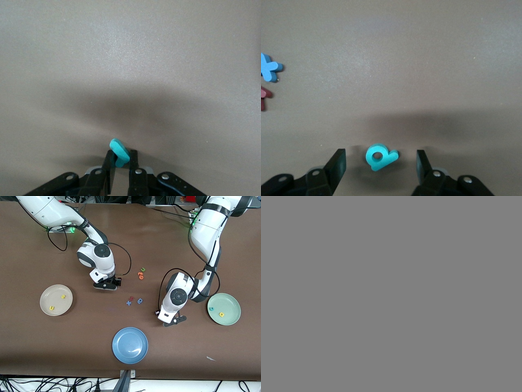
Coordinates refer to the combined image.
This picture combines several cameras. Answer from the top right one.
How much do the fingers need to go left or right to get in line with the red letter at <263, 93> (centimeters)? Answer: 12.8cm to the left
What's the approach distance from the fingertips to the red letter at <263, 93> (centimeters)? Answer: 1.2cm
